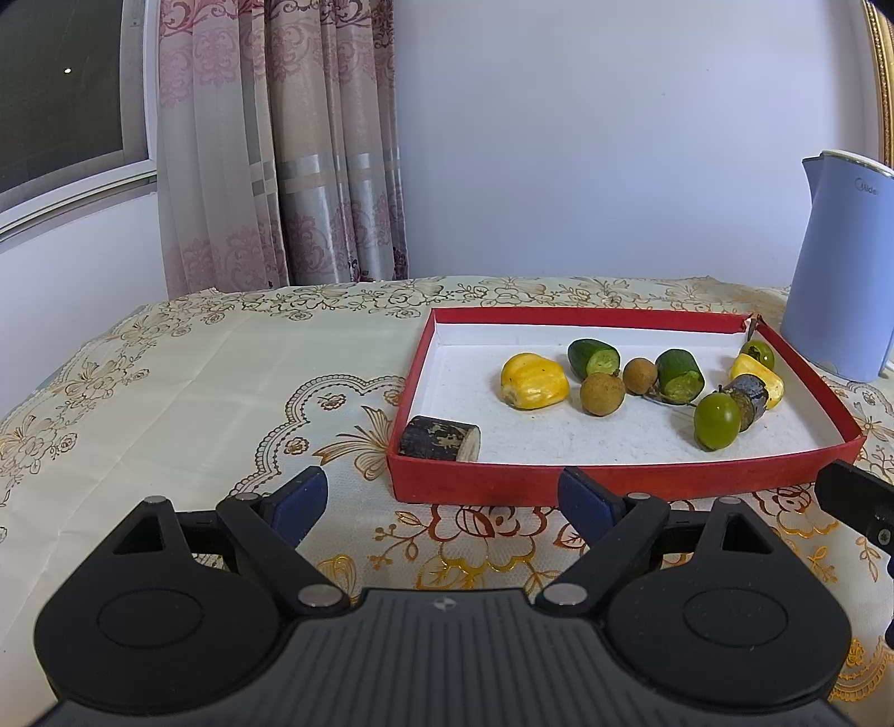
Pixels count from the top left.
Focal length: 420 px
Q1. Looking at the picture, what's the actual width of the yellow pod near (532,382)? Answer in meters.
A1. Approx. 0.046m.

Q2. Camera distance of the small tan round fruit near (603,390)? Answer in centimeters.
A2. Approx. 25.5cm.

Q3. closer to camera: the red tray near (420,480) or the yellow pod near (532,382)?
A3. The red tray.

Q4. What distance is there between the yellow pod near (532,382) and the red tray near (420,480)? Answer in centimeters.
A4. Approx. 10.7cm.

